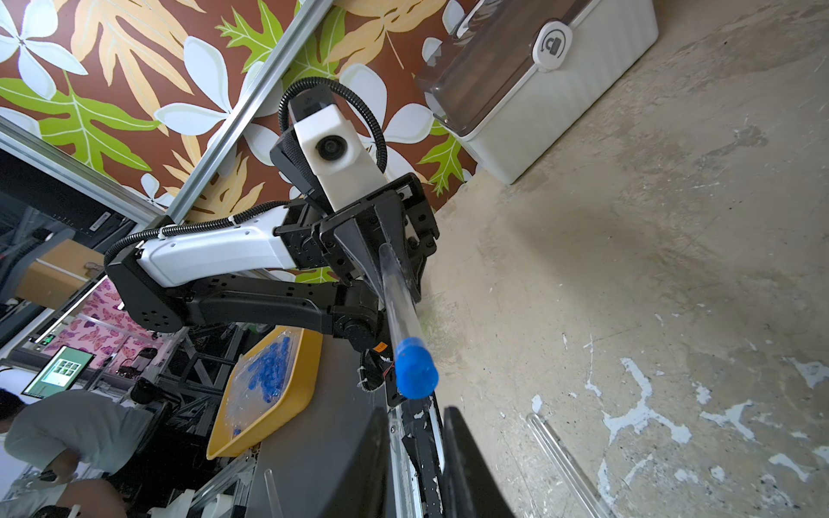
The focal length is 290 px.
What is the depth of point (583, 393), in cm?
29.2
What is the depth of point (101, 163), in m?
0.552
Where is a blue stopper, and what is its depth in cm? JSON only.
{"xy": [412, 362], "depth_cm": 11.0}
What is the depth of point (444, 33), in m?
0.545
